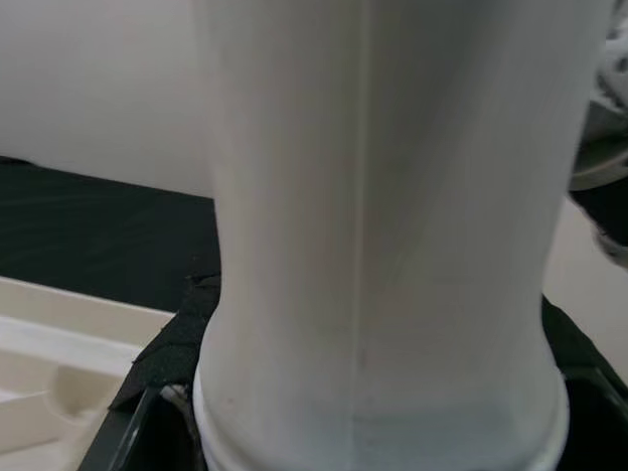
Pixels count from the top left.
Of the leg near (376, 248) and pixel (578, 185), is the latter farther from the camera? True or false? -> true
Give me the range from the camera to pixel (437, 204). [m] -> It's 0.053 m away.
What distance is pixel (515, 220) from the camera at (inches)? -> Somewhere near 2.2 in.
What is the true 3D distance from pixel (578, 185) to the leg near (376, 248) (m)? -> About 0.184 m apart.
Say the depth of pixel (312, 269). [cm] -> Estimated at 5.6 cm.
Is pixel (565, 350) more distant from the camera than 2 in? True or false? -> true
